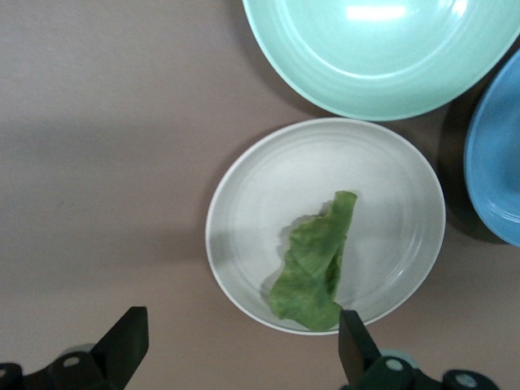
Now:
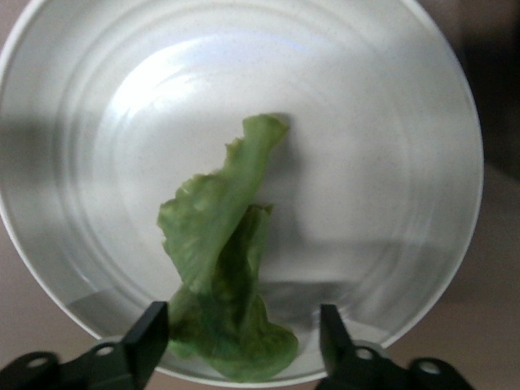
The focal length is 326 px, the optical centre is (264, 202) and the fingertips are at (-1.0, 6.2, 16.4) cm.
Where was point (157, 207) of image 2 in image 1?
[276, 230]
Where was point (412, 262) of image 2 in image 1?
[403, 272]
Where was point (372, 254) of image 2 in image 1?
[384, 266]
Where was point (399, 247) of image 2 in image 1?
[398, 263]
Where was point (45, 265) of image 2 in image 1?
[214, 251]
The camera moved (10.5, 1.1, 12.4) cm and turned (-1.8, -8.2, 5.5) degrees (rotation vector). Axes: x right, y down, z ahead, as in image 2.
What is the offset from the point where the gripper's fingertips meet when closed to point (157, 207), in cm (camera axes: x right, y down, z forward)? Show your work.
In image 1: (276, 230)
Lens distortion: small
Without the rotation = (276, 230) rotated by (1.8, 8.2, -5.5) degrees = (325, 217)
Parallax in x = 325 - 157 = 168 px
Pixels from centre = 325 - 264 = 61 px
Depth = (focal length * move right - pixels from centre * move ahead) / parallax = (326 * 10.5 - 61 * 12.4) / 168 = (3423 - 756.4) / 168 = 2666.6 / 168 = 15.9 cm
Right of the camera = (x - centre x) * depth / focal length = (157 - 264) * 15.9 / 326 = -5.2 cm
Down from the camera = (y - centre y) * depth / focal length = (207 - 202) * 15.9 / 326 = 0.2 cm
Offset = (right, down, depth) - fingertips = (-5.2, 0.2, 15.9) - (-1.0, 6.2, 16.4) = (-4.2, -6.0, -0.5) cm
Between the fingers? no
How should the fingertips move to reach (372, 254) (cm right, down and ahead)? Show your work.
In image 1: (384, 266)
Lens distortion: small
Without the rotation = (384, 266) rotated by (1.8, 8.2, -5.5) degrees = (445, 245)
Parallax in x = 445 - 372 = 73 px
Pixels from centre = 445 - 264 = 181 px
Depth = (focal length * move right - pixels from centre * move ahead) / parallax = (326 * 10.5 - 181 * 12.4) / 73 = (3423 - 2244.4) / 73 = 1178.6 / 73 = 16.1 cm
Right of the camera = (x - centre x) * depth / focal length = (372 - 264) * 16.1 / 326 = 5.3 cm
Down from the camera = (y - centre y) * depth / focal length = (254 - 202) * 16.1 / 326 = 2.6 cm
Offset = (right, down, depth) - fingertips = (5.3, 2.6, 16.1) - (-1.0, 6.2, 16.4) = (6.3, -3.6, -0.3) cm
Between the fingers? no
